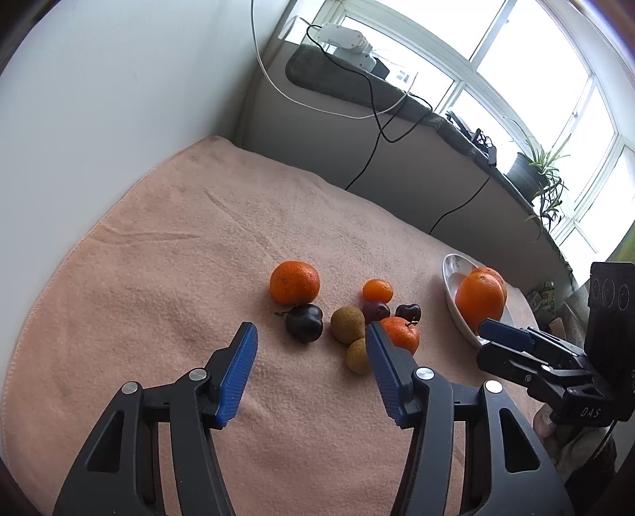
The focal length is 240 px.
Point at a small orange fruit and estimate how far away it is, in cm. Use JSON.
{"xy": [294, 283], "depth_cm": 16.6}
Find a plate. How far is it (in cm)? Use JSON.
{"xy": [455, 267], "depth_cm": 31.5}
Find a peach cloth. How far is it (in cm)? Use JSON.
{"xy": [157, 289], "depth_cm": 14.0}
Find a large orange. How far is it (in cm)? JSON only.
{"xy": [479, 298], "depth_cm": 21.7}
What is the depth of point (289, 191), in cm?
29.3
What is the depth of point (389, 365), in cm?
8.1
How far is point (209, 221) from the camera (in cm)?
20.5
